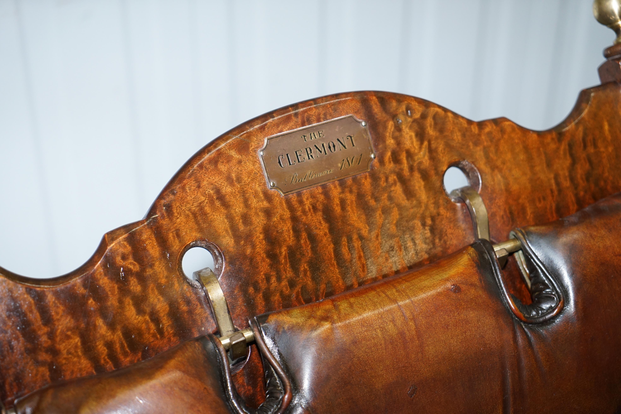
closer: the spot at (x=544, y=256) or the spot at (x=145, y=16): the spot at (x=544, y=256)
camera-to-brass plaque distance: 67.9 cm
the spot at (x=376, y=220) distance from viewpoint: 70.6 cm
